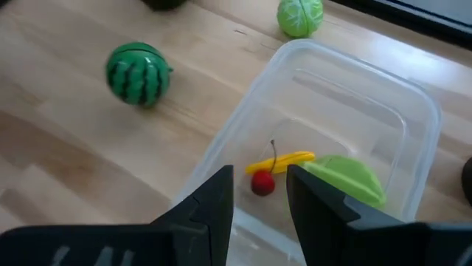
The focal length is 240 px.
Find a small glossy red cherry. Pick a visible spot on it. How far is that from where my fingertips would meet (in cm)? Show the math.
Where the fingertips would meet: pixel (262, 175), depth ≈ 10.9 cm
Small glossy red cherry: pixel (262, 182), depth ≈ 21.9 cm
Forward = object depth − fingertip depth = 21.9 − 10.9 = 11.0 cm
Right of the fingertips ≈ 1.1 cm
Down from the fingertips ≈ 2.5 cm
Distance = √(forward² + right² + down²) = √(11.0² + 1.1² + 2.5²) = 11.3 cm
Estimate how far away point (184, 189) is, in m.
0.222
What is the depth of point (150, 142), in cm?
24.8
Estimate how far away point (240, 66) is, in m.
0.282
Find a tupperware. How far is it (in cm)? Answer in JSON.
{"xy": [324, 140], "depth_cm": 24.3}
